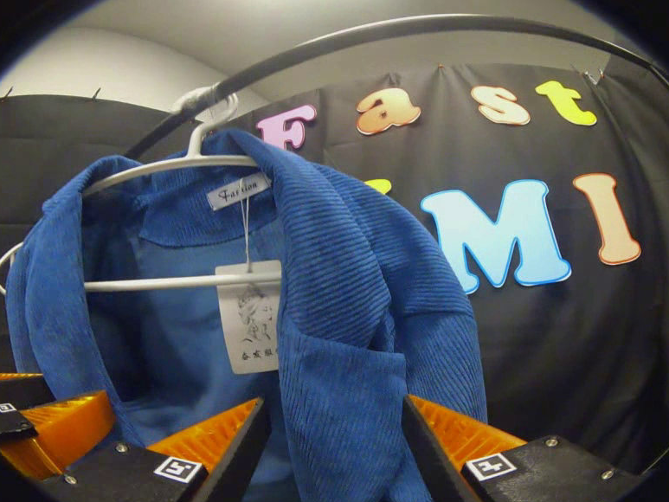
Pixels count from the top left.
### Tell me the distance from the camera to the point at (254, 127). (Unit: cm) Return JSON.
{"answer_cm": 106}

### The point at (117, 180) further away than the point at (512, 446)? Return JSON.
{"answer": true}

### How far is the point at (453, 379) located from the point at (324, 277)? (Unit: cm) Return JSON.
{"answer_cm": 13}

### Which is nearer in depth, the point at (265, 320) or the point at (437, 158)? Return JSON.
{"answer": "point at (265, 320)"}

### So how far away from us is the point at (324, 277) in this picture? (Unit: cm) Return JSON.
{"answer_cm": 15}

